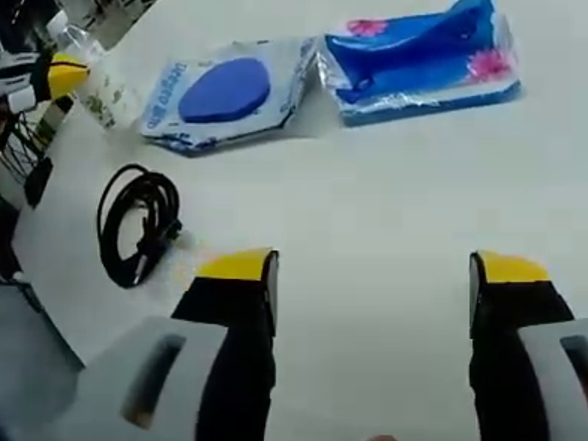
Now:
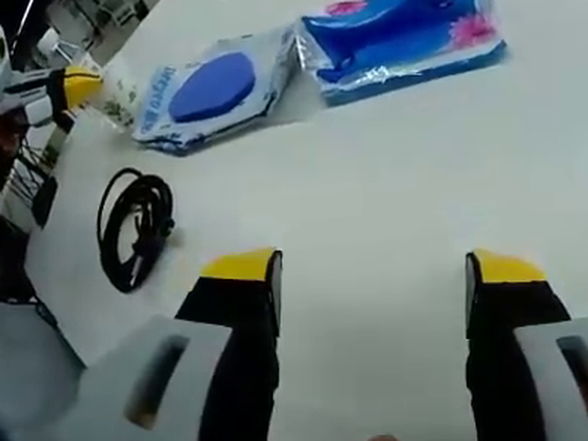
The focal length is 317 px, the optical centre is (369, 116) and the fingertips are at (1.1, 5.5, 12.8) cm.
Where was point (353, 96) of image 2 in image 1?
[371, 119]
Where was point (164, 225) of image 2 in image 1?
[171, 226]
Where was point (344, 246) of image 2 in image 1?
[352, 260]
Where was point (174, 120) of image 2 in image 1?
[183, 120]
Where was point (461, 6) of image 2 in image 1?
[479, 40]
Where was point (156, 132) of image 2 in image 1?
[164, 129]
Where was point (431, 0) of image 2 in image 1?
[452, 31]
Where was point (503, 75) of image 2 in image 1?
[518, 109]
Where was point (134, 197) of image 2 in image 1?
[138, 193]
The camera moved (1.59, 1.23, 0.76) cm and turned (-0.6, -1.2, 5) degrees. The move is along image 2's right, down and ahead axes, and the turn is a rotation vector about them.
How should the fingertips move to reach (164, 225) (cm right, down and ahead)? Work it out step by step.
Match in image 1: (171, 226)
Lens distortion: too large to triangulate
Depth by eye: about 18.2 cm
Right of the camera: about -14.7 cm
Down from the camera: about 7.8 cm
From the fingertips = (right, down, depth) - fingertips = (-14.7, 7.8, 18.2) - (1.1, 5.5, 12.8) = (-15.8, 2.3, 5.4) cm
Between the fingers? no
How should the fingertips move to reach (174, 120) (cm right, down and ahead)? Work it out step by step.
Match in image 1: (183, 120)
Lens distortion: too large to triangulate
Depth by eye: about 26.9 cm
Right of the camera: about -19.2 cm
Down from the camera: about 0.4 cm
From the fingertips = (right, down, depth) - fingertips = (-19.2, 0.4, 26.9) - (1.1, 5.5, 12.8) = (-20.3, -5.1, 14.1) cm
Between the fingers? no
